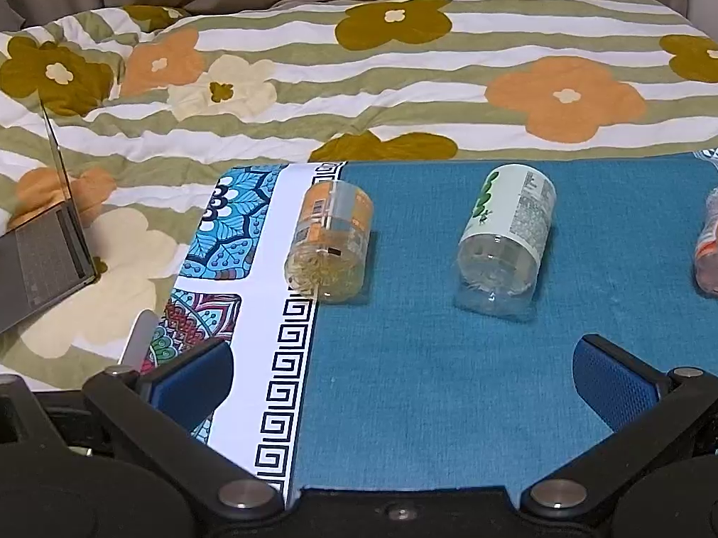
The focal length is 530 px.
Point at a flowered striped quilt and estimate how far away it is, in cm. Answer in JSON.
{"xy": [415, 69], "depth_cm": 101.7}
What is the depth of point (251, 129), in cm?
94.2
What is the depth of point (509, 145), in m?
0.839
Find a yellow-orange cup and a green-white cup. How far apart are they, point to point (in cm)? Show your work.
Yellow-orange cup: pixel (332, 250), depth ≈ 37.5 cm
Green-white cup: pixel (506, 240), depth ≈ 36.4 cm
Offset across the image ≈ 12.2 cm
Depth offset = 37.5 - 36.4 = 1.1 cm
Total distance = √(offset across the image² + depth offset²) = √(12.2² + 1.1²) = 12.2 cm
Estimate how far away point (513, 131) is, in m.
0.866
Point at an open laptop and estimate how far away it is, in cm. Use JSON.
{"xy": [35, 253], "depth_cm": 73.2}
